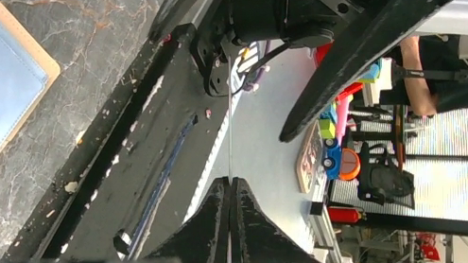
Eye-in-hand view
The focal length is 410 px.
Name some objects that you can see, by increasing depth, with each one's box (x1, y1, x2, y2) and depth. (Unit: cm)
1. orange round toy: [338, 148, 360, 181], 89.9 cm
2. blue toy car: [322, 138, 342, 180], 89.9 cm
3. black backpack: [357, 143, 415, 209], 381.4 cm

